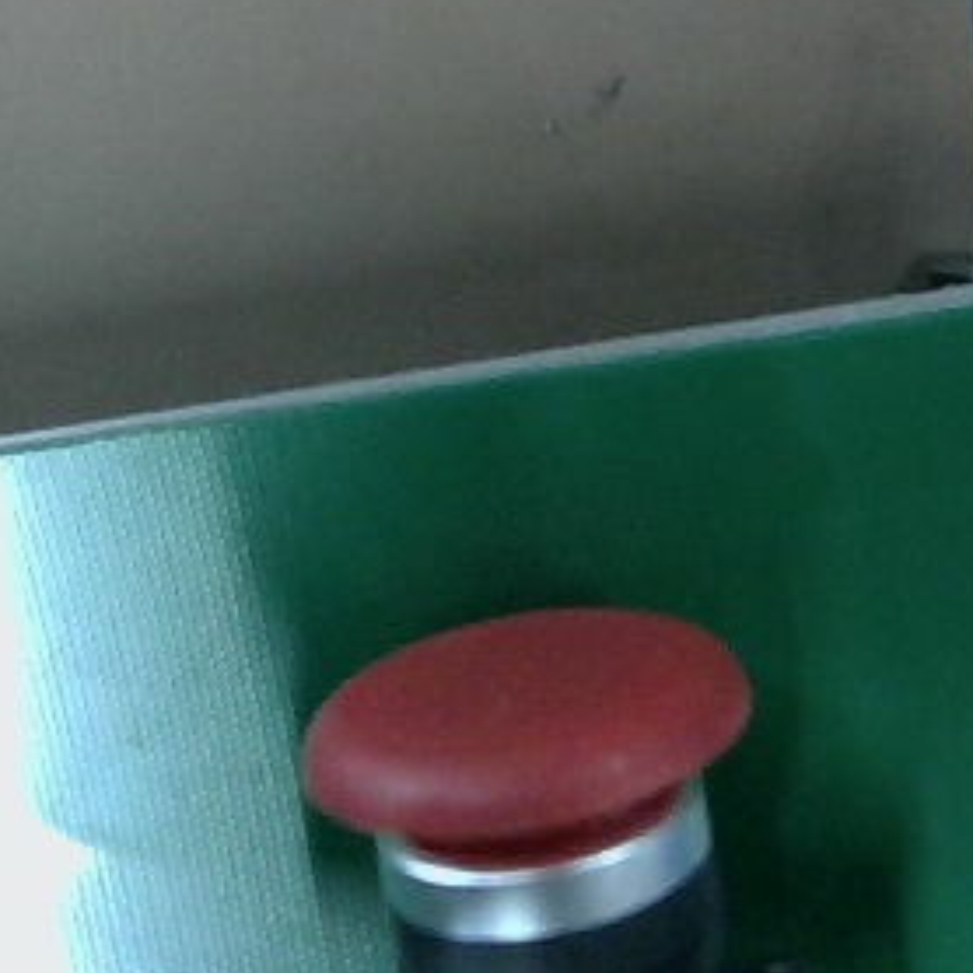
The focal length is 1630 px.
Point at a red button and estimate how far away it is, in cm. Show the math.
Location: (526, 740)
Opposite edges: (309, 736), (736, 736)
Size in the image = 736 − 309 = 427 px
Physical size ≈ 3.9 cm
Depth = focal length × physical size ÷ size in the image = 1630 × 3.9 ÷ 427 = 14.9 cm
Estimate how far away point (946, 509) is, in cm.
15.9
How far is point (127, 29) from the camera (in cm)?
22.7
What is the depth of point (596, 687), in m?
0.15
